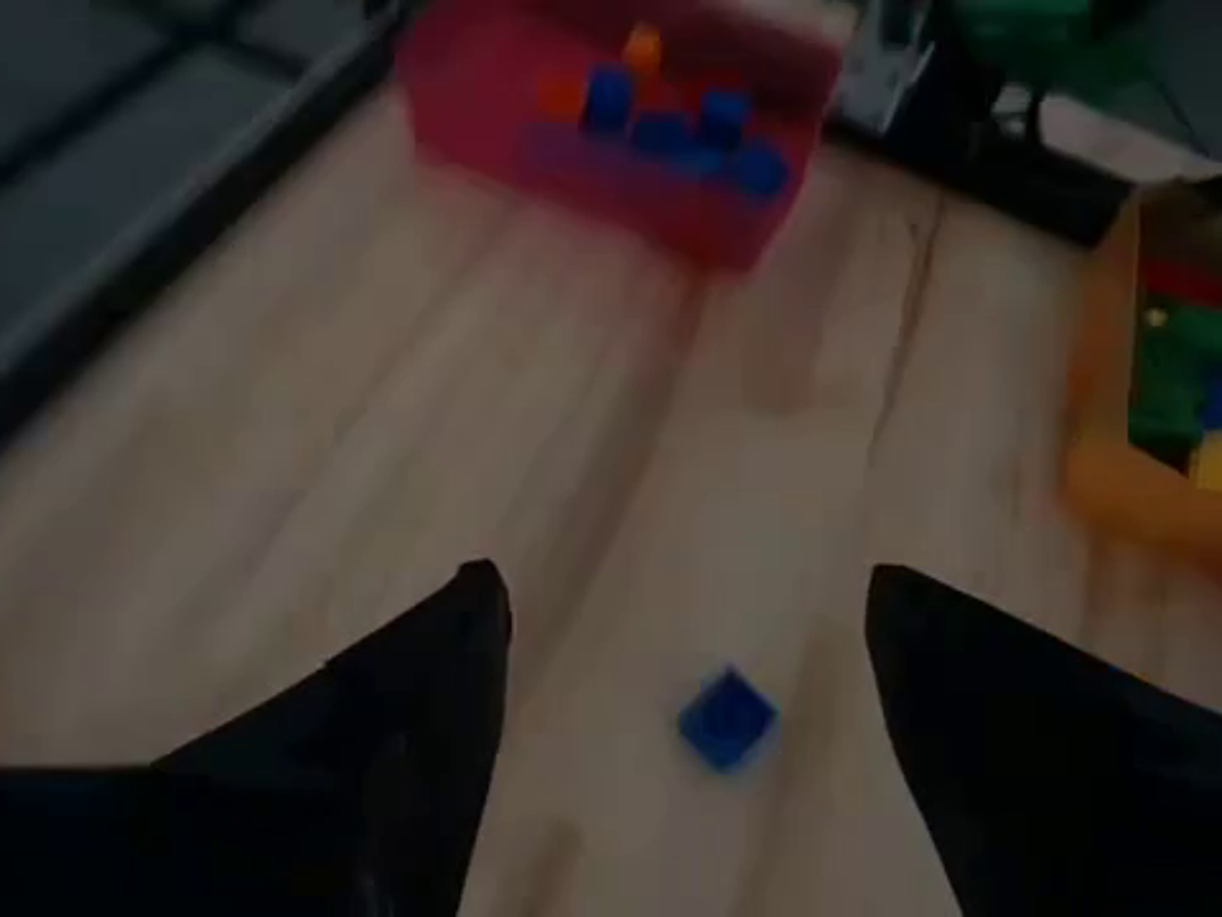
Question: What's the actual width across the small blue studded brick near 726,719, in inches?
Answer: About 1.5 in.

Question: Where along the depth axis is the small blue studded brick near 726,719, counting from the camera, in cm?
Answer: About 35.8 cm.

